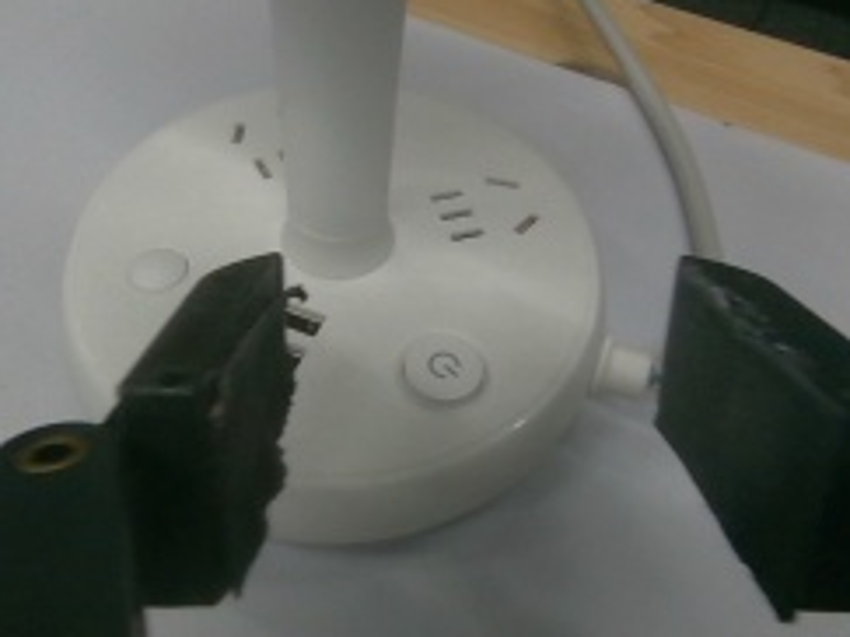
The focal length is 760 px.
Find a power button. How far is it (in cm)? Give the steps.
Pixel: (442, 365)
Endpoints: (405, 356), (482, 381)
Span in the image = √((482 - 405)² + (381 - 356)²) = 81 px
True span ≈ 1.5 cm
Depth = focal length · true span / span in the image = 760 · 1.5 / 81 = 14.1 cm
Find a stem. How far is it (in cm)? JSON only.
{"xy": [337, 26], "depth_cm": 11.8}
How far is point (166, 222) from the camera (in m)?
0.167
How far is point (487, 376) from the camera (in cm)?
14.7
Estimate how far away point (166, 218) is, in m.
0.168
